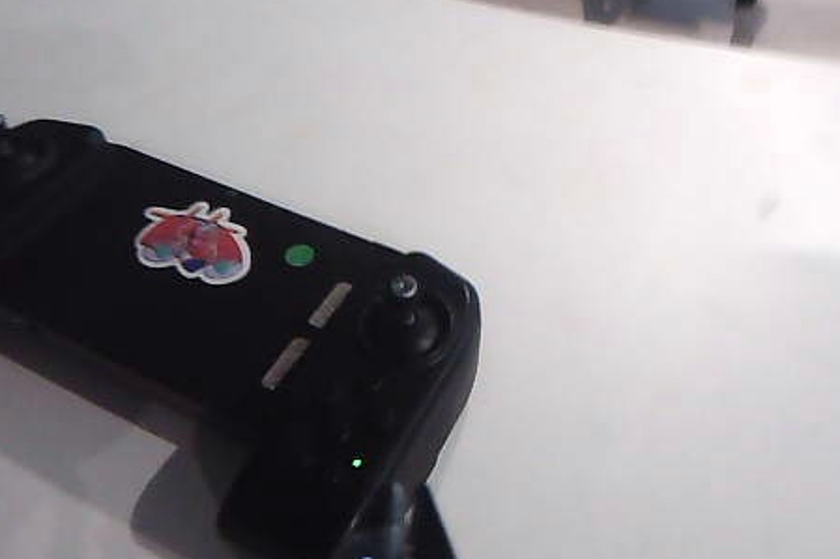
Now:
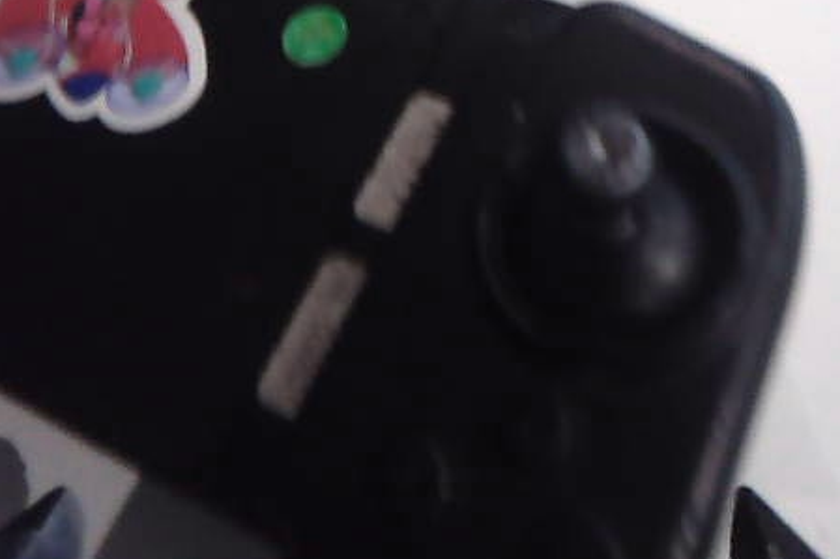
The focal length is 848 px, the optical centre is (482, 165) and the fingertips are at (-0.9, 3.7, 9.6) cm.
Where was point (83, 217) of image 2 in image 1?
[189, 315]
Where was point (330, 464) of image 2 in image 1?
[291, 398]
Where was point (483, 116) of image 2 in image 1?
[367, 285]
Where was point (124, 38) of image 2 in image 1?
[213, 248]
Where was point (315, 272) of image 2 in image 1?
[289, 343]
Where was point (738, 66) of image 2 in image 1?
[458, 276]
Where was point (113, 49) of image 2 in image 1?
[207, 251]
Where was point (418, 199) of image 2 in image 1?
[334, 317]
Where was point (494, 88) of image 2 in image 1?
[372, 277]
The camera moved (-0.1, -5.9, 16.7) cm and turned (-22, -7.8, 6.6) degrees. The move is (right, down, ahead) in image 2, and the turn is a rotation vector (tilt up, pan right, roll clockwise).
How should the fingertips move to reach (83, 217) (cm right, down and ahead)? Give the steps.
Match in image 1: (189, 315)
Lens distortion: small
Corrected for the turn = (189, 315) rotated by (22, 7.8, -6.6) degrees = (314, 11)
Shift in x = 314 − 83 = 231 px
Pixels from centre = 314 − 482 = -168 px
Depth = (focal length × move right − pixels from centre × move ahead) ÷ shift = (848 × (-0.1) − (-168) × 16.7) ÷ 231 = (-84.8 − (-2805.6)) ÷ 231 = 2720.8 ÷ 231 = 11.8 cm
Right of the camera = (x − centre x) × depth ÷ focal length = (83 − 482) × 11.8 ÷ 848 = -5.6 cm
Down from the camera = (y − centre y) × depth ÷ focal length = (217 − 165) × 11.8 ÷ 848 = 0.7 cm
From the fingertips = (right, down, depth) − fingertips = (-5.6, 0.7, 11.8) − (-0.9, 3.7, 9.6) = (-4.7, -3.0, 2.2) cm
Between the fingers? no
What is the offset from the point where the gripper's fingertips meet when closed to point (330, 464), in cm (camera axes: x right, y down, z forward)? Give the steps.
Match in image 1: (291, 398)
Lens distortion: small
Corrected for the turn = (291, 398) rotated by (22, 7.8, -6.6) degrees = (423, 78)
Shift in y = 78 − 464 = -386 px
Pixels from centre = 78 − 165 = -87 px
Depth = (focal length × move down − pixels from centre × move ahead) ÷ shift = (848 × (-5.9) − (-87) × 16.7) ÷ (-386) = (-5003.2 − (-1452.9)) ÷ (-386) = -3550.3 ÷ (-386) = 9.2 cm
Right of the camera = (x − centre x) × depth ÷ focal length = (330 − 482) × 9.2 ÷ 848 = -1.6 cm
Down from the camera = (y − centre y) × depth ÷ focal length = (464 − 165) × 9.2 ÷ 848 = 3.2 cm
From the fingertips = (right, down, depth) − fingertips = (-1.6, 3.2, 9.2) − (-0.9, 3.7, 9.6) = (-0.7, -0.5, -0.4) cm
Between the fingers? yes
